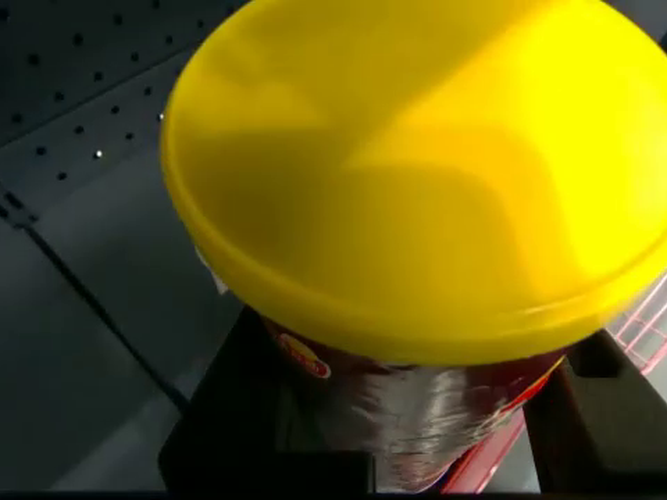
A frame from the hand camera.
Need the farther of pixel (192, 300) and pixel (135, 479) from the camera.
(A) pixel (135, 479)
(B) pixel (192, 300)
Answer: (B) pixel (192, 300)
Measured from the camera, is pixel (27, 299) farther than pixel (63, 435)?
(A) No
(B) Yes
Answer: (B) Yes
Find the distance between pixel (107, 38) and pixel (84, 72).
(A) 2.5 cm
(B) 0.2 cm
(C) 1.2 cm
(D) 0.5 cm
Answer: (A) 2.5 cm
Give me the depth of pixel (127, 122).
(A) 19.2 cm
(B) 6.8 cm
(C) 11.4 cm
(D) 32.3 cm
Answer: (D) 32.3 cm
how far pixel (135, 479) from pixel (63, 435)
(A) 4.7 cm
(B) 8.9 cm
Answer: (A) 4.7 cm
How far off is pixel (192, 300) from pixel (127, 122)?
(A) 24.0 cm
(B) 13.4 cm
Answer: (B) 13.4 cm
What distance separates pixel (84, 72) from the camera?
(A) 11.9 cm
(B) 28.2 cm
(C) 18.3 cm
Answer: (B) 28.2 cm
